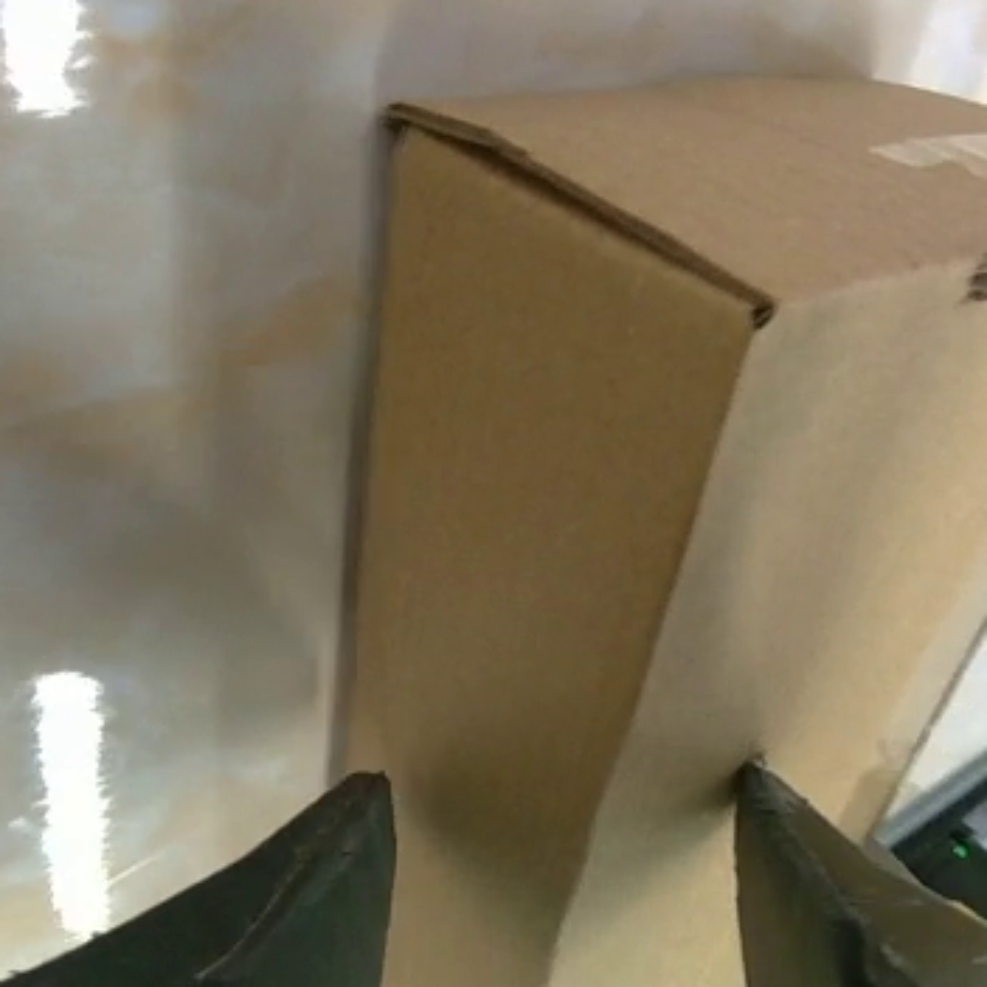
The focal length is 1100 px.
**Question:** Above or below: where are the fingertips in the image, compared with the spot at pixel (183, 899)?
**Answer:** above

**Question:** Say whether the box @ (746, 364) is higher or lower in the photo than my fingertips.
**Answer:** higher

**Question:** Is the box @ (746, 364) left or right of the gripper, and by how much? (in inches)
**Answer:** 0.6 inches to the right

